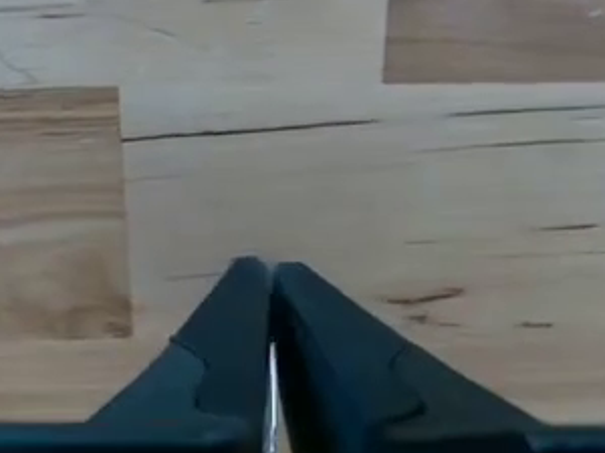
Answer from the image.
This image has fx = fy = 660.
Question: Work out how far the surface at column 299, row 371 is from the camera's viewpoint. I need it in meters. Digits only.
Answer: 0.086

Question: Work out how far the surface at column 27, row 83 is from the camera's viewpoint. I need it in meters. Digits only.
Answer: 0.094

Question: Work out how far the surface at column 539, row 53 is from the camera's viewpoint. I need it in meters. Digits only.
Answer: 0.101

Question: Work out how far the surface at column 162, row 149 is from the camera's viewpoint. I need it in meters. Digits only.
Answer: 0.101

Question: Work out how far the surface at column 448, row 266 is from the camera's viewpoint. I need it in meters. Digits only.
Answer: 0.114

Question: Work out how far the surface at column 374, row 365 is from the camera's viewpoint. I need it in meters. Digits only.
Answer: 0.072

